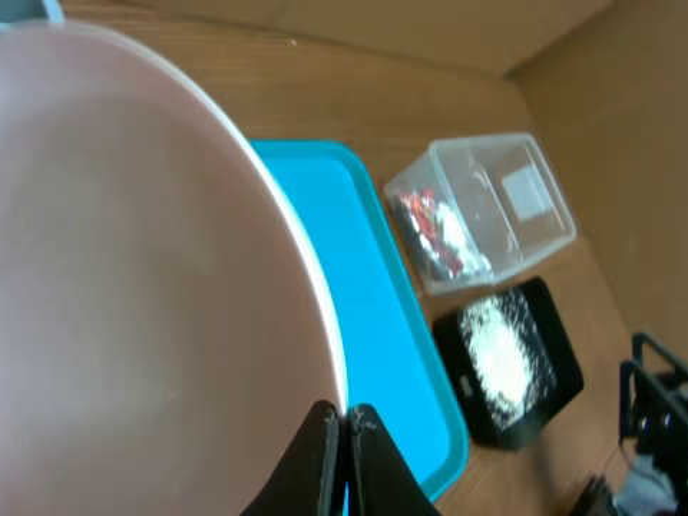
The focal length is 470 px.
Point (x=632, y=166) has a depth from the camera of 98.8 cm.
